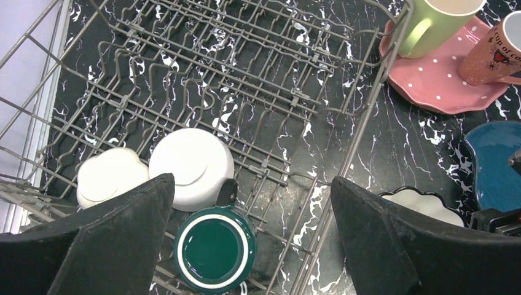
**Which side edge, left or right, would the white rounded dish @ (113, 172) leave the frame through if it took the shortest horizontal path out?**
left

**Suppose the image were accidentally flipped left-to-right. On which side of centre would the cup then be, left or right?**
left

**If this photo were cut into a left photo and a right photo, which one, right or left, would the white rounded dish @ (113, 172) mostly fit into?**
left

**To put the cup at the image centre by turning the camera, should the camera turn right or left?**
right

